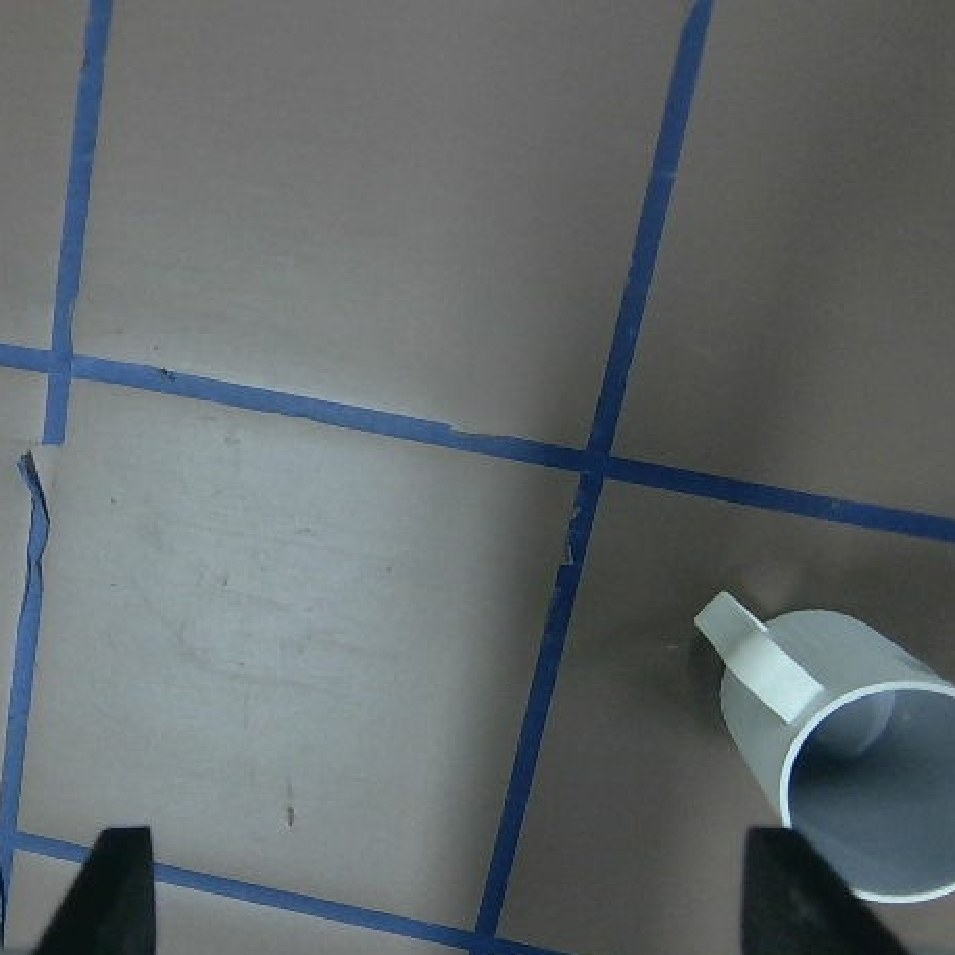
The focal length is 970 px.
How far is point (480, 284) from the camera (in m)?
0.41
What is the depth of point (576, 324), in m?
0.41
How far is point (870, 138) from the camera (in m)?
0.39
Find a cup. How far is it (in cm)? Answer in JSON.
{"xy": [899, 776], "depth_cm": 39.7}
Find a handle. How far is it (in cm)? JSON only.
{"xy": [757, 662], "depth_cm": 34.8}
